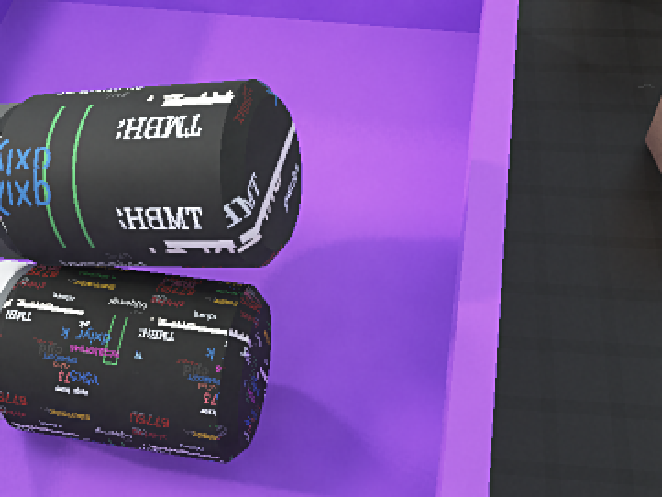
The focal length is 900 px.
Prompt: Estimate depth: point 15,189. Round it.
Response: 0.31 metres

Prompt: From where this photo was taken, how far away is the jar seen at 116,356? Round it.
Response: 0.32 metres

Prompt: Which one is farther, camera-wise: point 541,70 or point 248,237?
Response: point 541,70

Prompt: how far apart the jar seen at 116,356 and point 22,277
Round it.
Response: 0.05 metres

Prompt: How far does the camera sit from point 131,386? Round it.
Response: 0.32 metres

Prompt: What's the depth to point 22,277? Round it.
Response: 0.34 metres

